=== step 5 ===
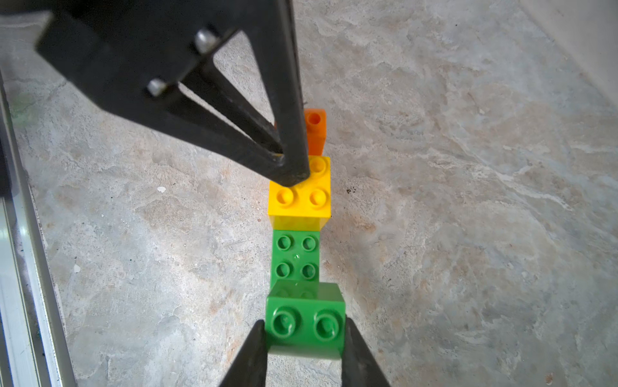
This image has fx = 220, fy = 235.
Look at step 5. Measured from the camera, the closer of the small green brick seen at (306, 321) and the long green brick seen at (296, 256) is the small green brick.
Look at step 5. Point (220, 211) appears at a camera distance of 0.251 m.
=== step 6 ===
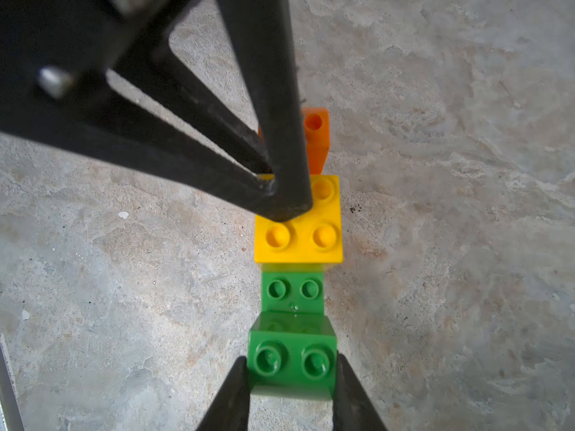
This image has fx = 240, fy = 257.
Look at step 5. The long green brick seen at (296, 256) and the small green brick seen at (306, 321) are 0.038 m apart.
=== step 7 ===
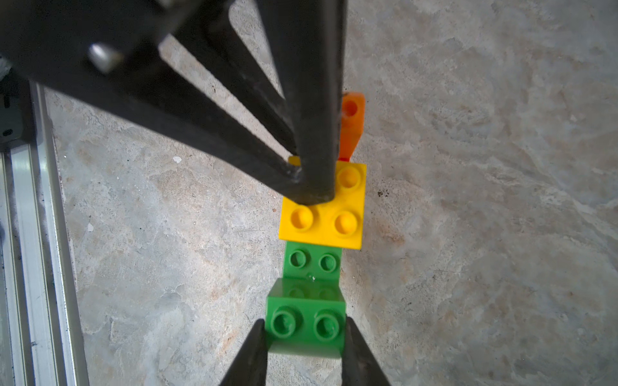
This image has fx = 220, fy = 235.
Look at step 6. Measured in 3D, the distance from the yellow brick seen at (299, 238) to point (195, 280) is 0.156 m.
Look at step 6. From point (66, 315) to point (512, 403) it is 0.389 m.
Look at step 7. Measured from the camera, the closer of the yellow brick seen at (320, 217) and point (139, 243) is the yellow brick seen at (320, 217).
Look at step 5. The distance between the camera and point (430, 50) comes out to 0.326 m.
